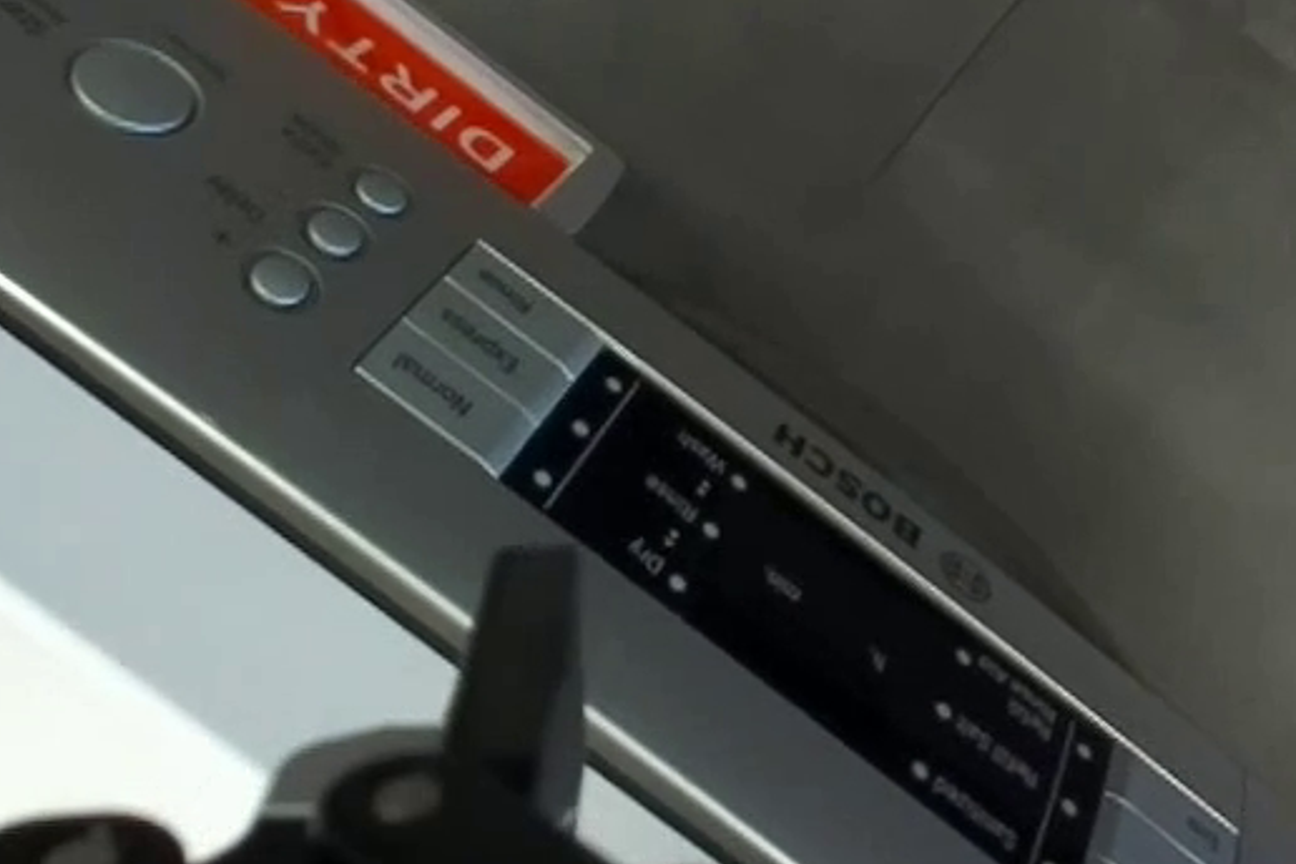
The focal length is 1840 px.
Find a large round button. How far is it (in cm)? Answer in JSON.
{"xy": [134, 86], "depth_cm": 30.9}
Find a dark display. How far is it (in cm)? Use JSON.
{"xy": [799, 616], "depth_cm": 31.5}
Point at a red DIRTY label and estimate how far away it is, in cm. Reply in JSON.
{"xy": [403, 74], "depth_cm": 37.7}
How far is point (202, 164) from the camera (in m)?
0.306
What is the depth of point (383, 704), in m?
0.260
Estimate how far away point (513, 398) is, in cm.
30.9
